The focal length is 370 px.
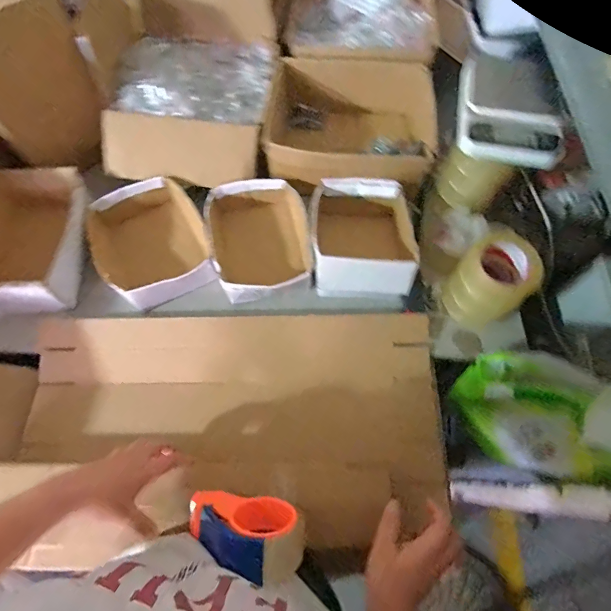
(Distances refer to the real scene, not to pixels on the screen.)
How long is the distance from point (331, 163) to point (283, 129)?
0.22 m

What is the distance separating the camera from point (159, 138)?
77.8 centimetres

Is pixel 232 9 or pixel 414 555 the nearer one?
pixel 414 555

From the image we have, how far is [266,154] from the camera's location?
0.71 metres

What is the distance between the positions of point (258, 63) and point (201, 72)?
0.13m

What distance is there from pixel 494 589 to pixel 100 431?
1213 mm

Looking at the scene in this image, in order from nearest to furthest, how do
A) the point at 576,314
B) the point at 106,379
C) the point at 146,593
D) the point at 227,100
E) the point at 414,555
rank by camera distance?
1. the point at 146,593
2. the point at 414,555
3. the point at 106,379
4. the point at 576,314
5. the point at 227,100

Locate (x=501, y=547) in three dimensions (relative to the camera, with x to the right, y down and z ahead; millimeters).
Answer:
(662, 816, 1237)

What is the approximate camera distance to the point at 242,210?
0.76 meters

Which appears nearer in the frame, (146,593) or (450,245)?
(146,593)

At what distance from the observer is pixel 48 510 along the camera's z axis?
15.91 inches

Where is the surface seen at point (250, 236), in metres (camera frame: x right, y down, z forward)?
(-0.114, -0.144, 0.763)

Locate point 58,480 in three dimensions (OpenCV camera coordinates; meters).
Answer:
(-0.285, 0.202, 0.423)

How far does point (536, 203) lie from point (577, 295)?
196 mm

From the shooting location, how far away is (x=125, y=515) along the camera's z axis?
1.476 feet

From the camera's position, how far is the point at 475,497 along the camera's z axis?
0.77 metres

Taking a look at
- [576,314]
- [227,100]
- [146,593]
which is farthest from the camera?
[227,100]

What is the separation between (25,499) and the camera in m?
0.40

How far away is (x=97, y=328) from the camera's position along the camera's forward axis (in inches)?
24.79

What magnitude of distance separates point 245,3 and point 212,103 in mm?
232

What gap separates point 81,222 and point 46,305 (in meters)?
0.16

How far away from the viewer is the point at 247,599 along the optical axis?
0.29 meters

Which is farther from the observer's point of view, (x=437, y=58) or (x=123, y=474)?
(x=437, y=58)
